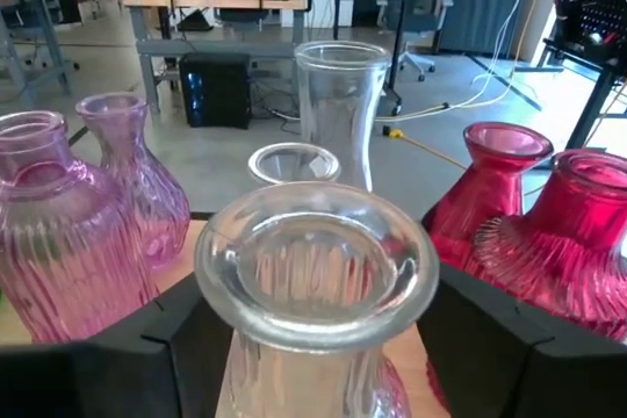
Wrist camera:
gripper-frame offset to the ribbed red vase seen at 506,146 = right: 102 millimeters, up: 16 millimeters and forward: 98 millimeters
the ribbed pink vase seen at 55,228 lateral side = left
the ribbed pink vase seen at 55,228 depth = 148 millimeters
